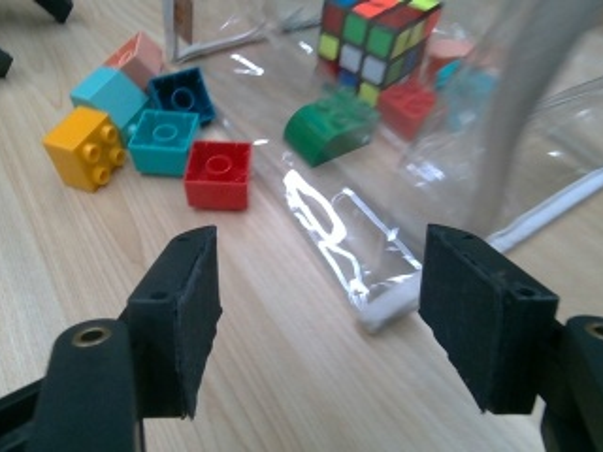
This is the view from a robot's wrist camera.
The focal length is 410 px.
Q1. In three-dimensional space, how far apart are the colour cube at pixel (372, 36) and the green brick at pixel (326, 129)?
A1. Around 6.4 centimetres.

Q2. If I'm looking through this camera, how far away is the colour cube at pixel (372, 36)?
A2. Around 24.6 centimetres.

Q3. Say the depth of the green brick at pixel (326, 129).
A3. Around 23.7 centimetres.

Q4. Range to the spot at (600, 275)?
A4. Around 21.2 centimetres.

Q5. Figure out whether the spot at (31, 174) or the spot at (443, 57) is nearer the camera.
A5. The spot at (31, 174).

Q6. Please compute the straight-line distance between the spot at (600, 275) and the spot at (537, 364).
A6. Around 17.7 centimetres.

Q7. Is the spot at (259, 240) in excess of 9 centimetres from the lens?
A7. Yes.

